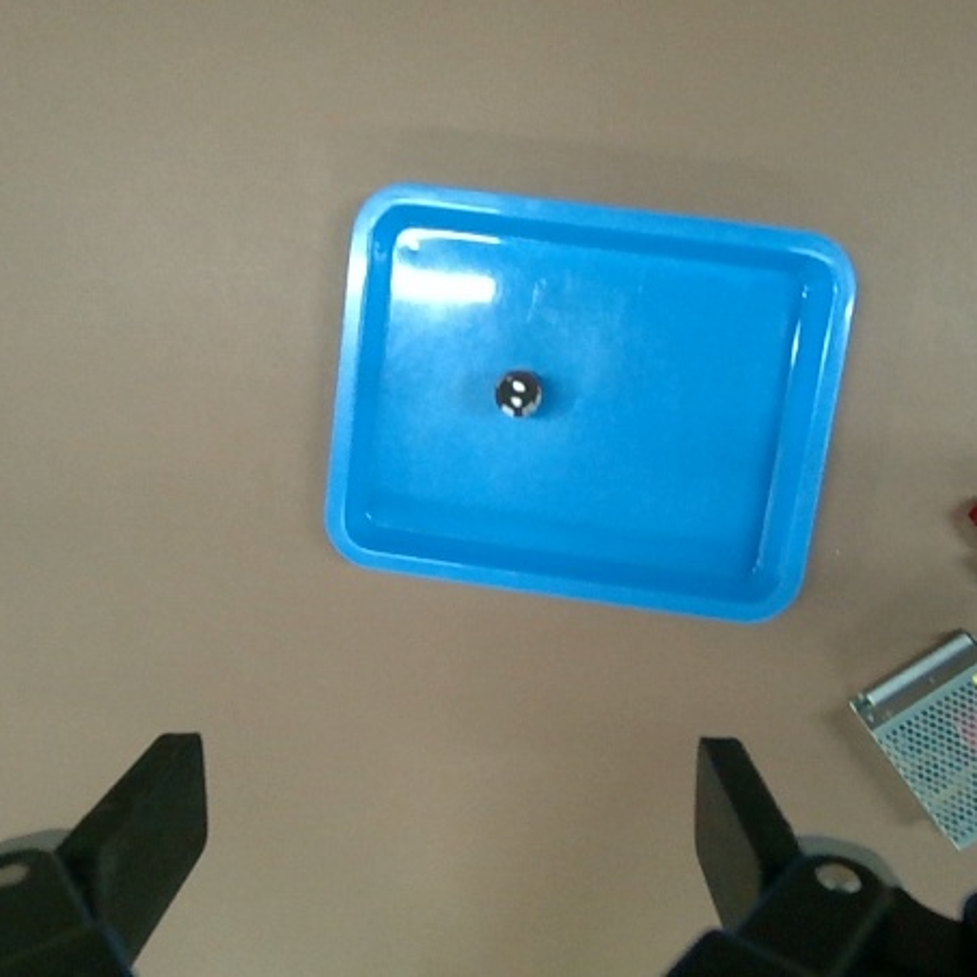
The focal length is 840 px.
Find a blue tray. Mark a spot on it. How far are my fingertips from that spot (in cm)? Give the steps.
Where the fingertips would meet: at (450, 784), depth ≈ 16.4 cm
Blue tray: at (680, 339), depth ≈ 57.9 cm
Forward = object depth - fingertip depth = 57.9 - 16.4 = 41.5 cm
Right of the fingertips ≈ 13.3 cm
Down from the fingertips ≈ -15.2 cm
Straight-line distance = √(forward² + right² + down²) = √(41.5² + 13.3² + (-15.2)²) = 46.2 cm
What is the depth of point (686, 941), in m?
0.648
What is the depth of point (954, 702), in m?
0.567
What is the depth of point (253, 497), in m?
0.616
